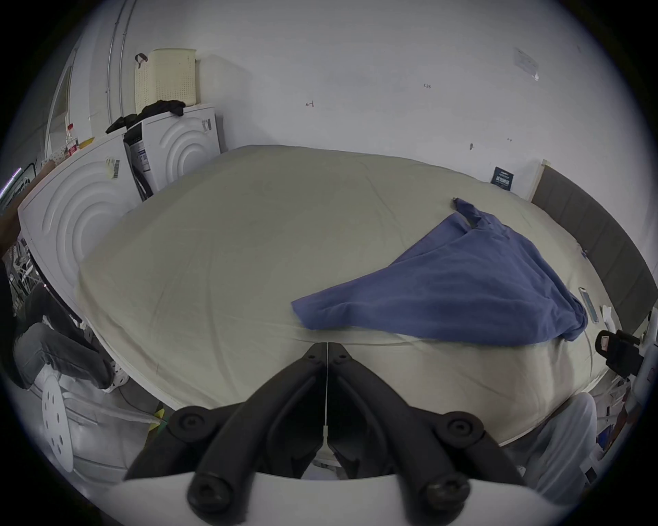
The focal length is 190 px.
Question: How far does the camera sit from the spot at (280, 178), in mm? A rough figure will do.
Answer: About 551 millimeters.

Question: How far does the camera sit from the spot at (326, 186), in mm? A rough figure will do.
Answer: About 510 millimeters.

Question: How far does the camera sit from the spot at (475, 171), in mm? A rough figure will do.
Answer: About 900 millimeters.

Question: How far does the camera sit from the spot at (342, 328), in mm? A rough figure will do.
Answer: About 220 millimeters.

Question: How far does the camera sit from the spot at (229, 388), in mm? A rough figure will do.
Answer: About 159 millimeters.

